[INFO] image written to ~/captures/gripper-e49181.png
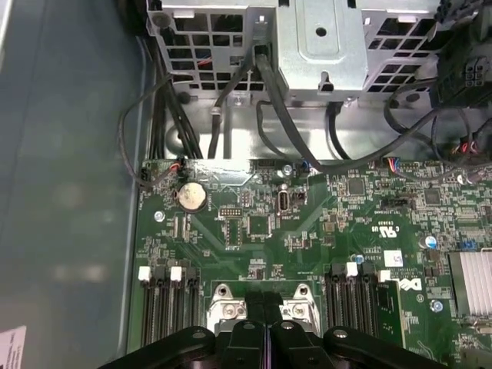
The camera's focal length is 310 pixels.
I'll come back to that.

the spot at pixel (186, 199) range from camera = 22.1cm
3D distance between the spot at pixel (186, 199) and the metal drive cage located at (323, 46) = 13.2cm
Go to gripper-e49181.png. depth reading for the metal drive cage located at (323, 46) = 16.5cm
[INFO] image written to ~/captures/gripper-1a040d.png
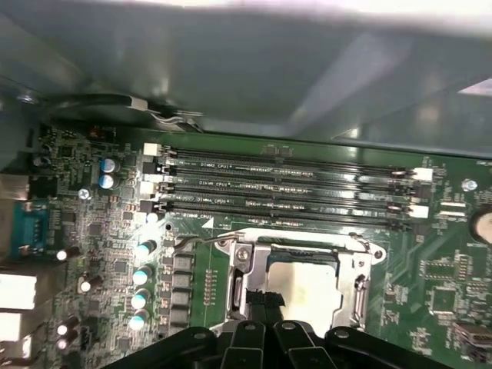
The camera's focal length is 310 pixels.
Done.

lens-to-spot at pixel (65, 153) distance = 17.8cm
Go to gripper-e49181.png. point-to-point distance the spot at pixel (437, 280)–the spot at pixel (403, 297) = 2.8cm
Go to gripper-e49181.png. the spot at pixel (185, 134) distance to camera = 25.0cm
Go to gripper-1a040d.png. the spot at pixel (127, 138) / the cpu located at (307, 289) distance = 13.8cm
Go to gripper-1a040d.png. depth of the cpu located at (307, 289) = 17.7cm
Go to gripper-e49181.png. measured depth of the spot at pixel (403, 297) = 21.3cm
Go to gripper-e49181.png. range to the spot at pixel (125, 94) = 20.5cm
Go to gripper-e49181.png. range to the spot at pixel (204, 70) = 23.0cm
